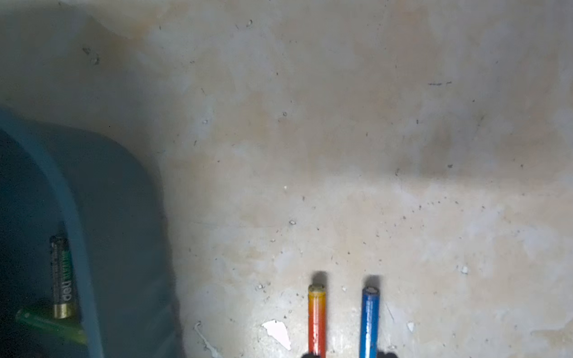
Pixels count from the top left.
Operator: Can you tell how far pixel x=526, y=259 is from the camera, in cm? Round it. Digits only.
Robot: 15
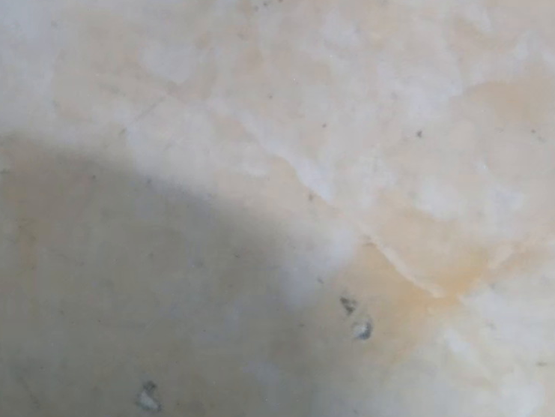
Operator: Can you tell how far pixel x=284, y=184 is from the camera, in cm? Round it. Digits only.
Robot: 12
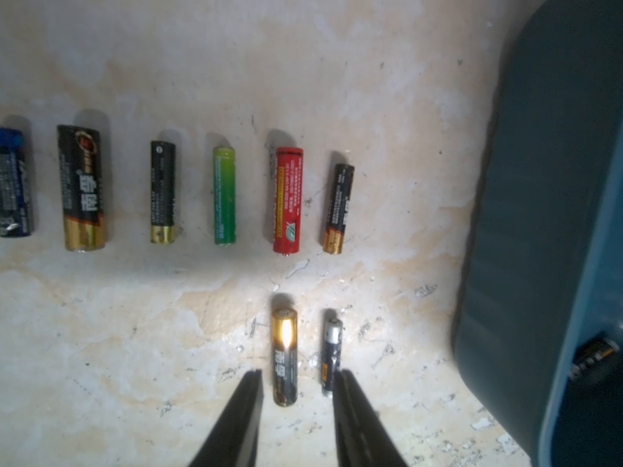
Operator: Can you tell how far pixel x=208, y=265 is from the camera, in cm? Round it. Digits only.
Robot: 13
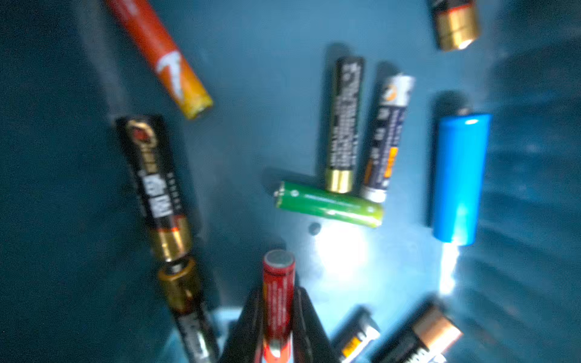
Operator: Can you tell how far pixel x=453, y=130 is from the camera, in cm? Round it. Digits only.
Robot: 7
